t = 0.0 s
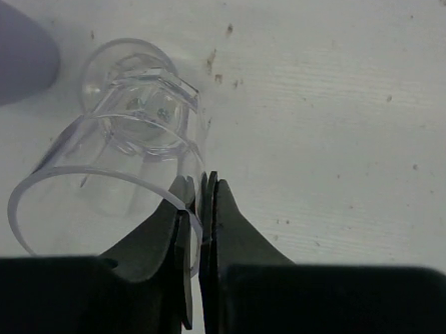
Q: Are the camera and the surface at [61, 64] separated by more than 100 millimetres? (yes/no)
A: yes
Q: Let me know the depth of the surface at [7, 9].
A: 225 millimetres
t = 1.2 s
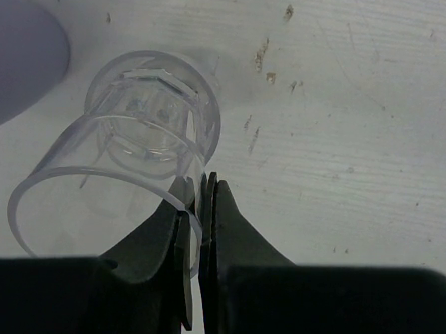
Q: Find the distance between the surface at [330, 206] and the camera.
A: 257 millimetres
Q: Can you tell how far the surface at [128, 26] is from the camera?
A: 230 millimetres
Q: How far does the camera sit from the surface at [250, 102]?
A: 238 millimetres
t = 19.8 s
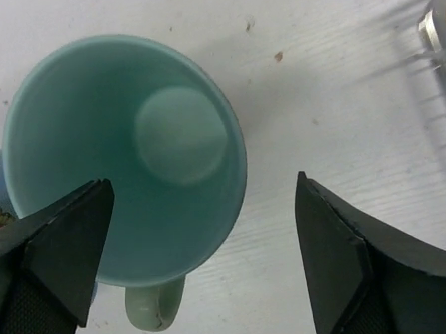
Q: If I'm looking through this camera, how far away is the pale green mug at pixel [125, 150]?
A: 250 millimetres
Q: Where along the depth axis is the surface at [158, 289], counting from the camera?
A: 186 millimetres
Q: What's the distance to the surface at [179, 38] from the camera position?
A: 249 millimetres
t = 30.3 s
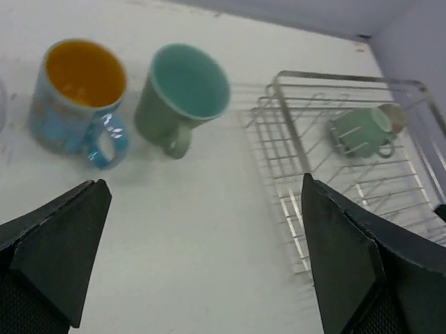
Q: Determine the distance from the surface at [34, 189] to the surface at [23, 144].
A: 55 millimetres
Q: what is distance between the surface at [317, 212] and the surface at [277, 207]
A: 465 millimetres
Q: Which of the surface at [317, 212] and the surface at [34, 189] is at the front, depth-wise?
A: the surface at [317, 212]
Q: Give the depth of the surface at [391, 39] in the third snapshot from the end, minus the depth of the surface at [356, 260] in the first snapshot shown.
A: -113 millimetres
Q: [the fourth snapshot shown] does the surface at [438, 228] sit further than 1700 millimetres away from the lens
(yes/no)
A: no
